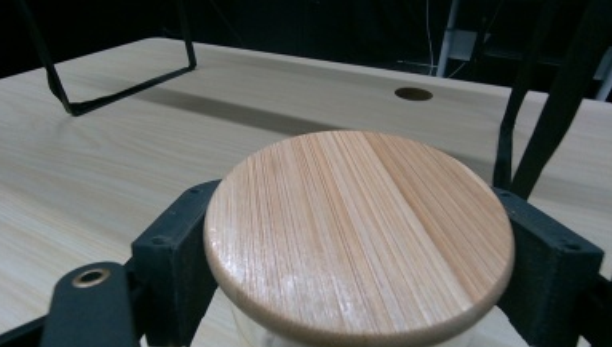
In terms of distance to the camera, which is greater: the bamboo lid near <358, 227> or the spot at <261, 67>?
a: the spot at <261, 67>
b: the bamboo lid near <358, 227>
a
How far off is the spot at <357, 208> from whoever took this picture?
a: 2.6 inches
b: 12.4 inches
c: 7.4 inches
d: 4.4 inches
a
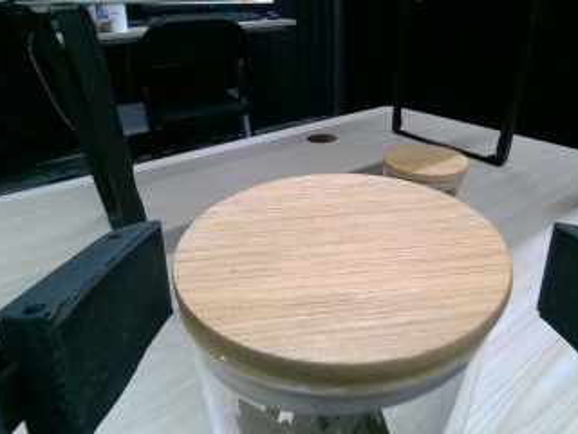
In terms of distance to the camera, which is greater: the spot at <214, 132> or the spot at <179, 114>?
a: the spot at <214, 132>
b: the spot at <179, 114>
a
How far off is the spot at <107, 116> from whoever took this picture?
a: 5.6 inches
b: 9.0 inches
b
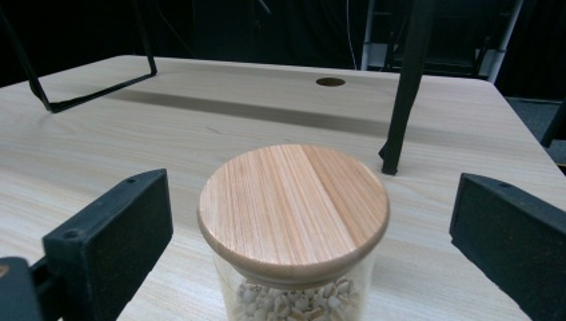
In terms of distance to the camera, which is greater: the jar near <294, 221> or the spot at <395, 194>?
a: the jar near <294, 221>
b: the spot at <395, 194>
b
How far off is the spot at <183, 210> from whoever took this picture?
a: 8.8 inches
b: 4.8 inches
a
